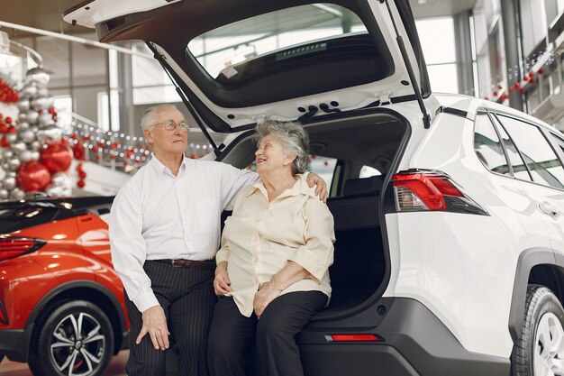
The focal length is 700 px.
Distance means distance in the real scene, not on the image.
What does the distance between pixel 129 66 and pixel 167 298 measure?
1904cm

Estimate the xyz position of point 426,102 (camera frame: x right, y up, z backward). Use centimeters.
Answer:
(58, 35, -282)

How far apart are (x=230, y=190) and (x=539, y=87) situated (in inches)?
411

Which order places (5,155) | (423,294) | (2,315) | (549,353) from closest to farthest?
(423,294) < (549,353) < (2,315) < (5,155)

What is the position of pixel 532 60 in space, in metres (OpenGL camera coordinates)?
(4.35, 2.21, -12.19)

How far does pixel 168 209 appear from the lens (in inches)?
115

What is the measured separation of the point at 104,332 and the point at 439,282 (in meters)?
3.03

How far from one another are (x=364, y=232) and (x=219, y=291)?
3.21 feet

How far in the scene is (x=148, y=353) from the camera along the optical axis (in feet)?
9.04

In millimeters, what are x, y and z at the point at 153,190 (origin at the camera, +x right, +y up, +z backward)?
(-542, -11, -2953)

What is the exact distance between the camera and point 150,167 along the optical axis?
302 cm

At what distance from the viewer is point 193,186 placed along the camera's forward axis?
3.02 meters

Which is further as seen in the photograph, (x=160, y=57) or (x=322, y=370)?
(x=160, y=57)

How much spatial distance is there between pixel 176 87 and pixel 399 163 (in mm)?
1346

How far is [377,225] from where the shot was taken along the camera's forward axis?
9.68 feet

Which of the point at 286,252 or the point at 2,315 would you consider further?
the point at 2,315

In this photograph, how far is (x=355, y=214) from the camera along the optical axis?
298 centimetres

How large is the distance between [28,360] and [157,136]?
212 cm

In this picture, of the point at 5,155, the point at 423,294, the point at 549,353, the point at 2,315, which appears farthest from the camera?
the point at 5,155

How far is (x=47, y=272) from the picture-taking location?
4.41m

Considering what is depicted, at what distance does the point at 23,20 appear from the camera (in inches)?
484

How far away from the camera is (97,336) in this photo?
4.68 metres

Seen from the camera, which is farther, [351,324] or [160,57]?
[160,57]
